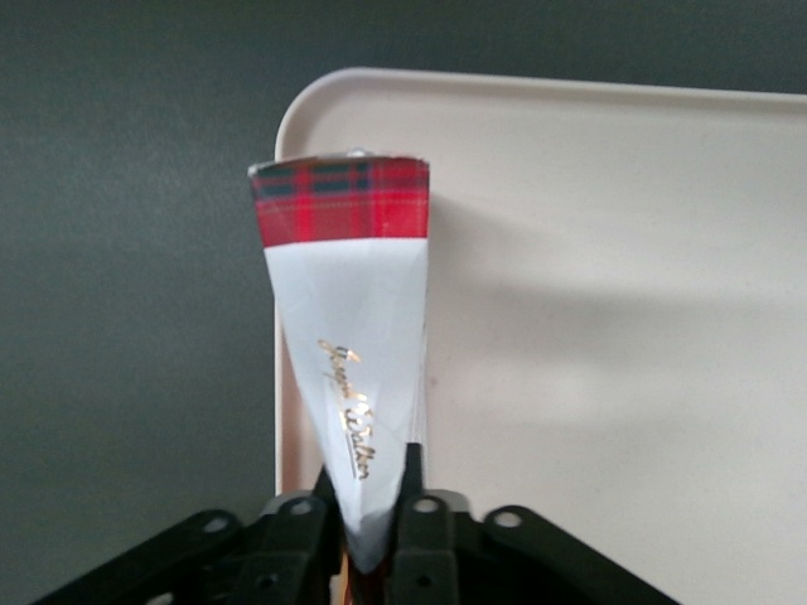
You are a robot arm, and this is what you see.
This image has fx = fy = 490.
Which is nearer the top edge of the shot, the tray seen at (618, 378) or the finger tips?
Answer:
the tray seen at (618, 378)
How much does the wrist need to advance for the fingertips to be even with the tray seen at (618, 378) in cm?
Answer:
about 5.5cm
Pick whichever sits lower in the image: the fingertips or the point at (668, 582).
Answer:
the point at (668, 582)
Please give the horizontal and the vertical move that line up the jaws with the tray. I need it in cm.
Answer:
right 10.6cm, then up 1.2cm
